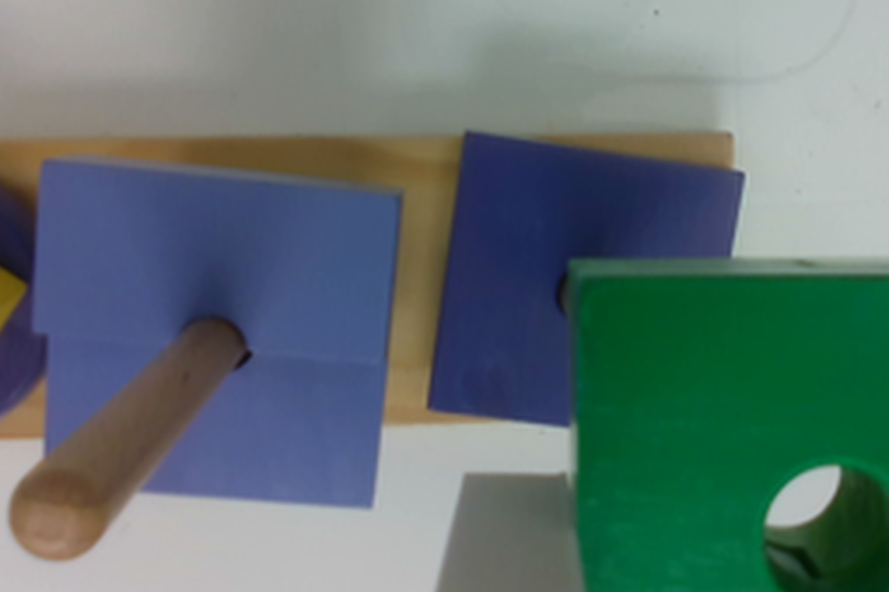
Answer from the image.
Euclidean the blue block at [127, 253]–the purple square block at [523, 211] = 4 inches
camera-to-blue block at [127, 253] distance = 9 inches
